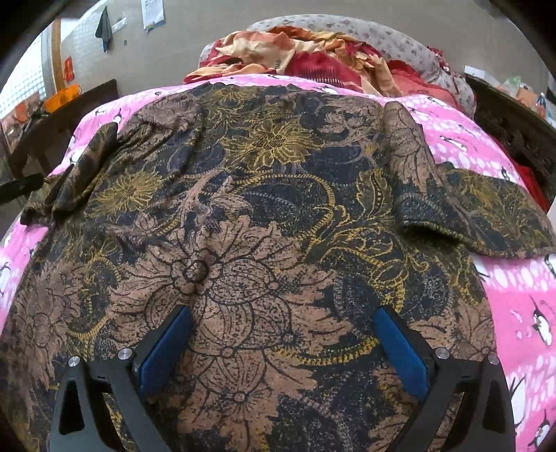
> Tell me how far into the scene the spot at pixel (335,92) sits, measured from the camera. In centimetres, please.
Looks like 29.6 centimetres.
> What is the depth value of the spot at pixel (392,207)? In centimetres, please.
It's 13.9 centimetres away.
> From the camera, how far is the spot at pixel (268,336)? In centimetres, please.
Estimated at 9.2 centimetres.
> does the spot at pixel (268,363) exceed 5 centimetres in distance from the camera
yes
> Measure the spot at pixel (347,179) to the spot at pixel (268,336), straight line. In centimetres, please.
12.8 centimetres
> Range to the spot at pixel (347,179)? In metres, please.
Estimated at 0.157 metres.
